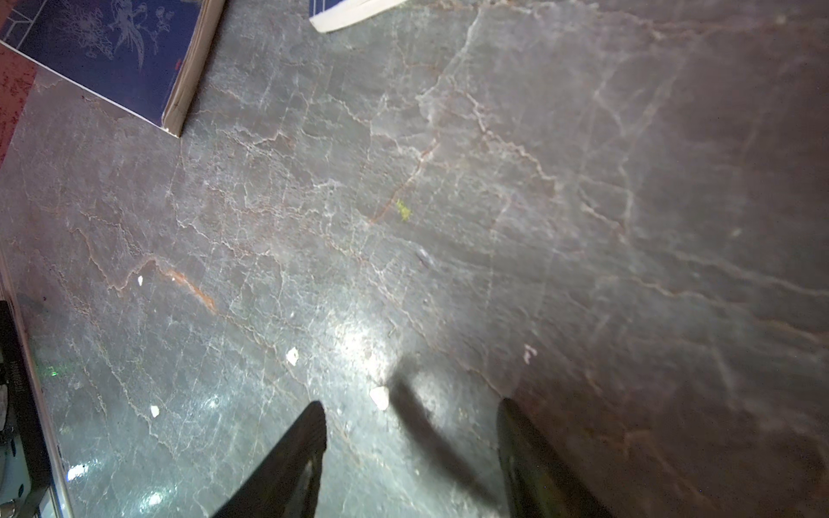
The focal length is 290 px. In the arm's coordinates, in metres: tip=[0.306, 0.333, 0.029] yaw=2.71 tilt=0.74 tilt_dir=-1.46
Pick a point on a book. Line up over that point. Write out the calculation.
Book: pixel (131, 49)
Where the gripper would land: (428, 407)
Offset right in the picture ≈ -0.195 m
Offset up in the picture ≈ 0.187 m
Picture right, in the arm's axes = (cos(yaw), sin(yaw)) = (cos(2.71), sin(2.71)) = (-0.908, 0.418)
Picture up, in the arm's axes = (-sin(yaw), cos(yaw)) = (-0.418, -0.908)
Move = offset right × picture right + offset up × picture up = -0.195 × (-0.908, 0.418) + 0.187 × (-0.418, -0.908) = (0.099, -0.251) m
Goal = tip + move = (0.306, 0.333) + (0.099, -0.251) = (0.405, 0.082) m
Distance to move = √(0.099² + (-0.251)²) = 0.270 m
Lined up before moving (within 0.02 m)? 0.270 ≥ 0.02, so no
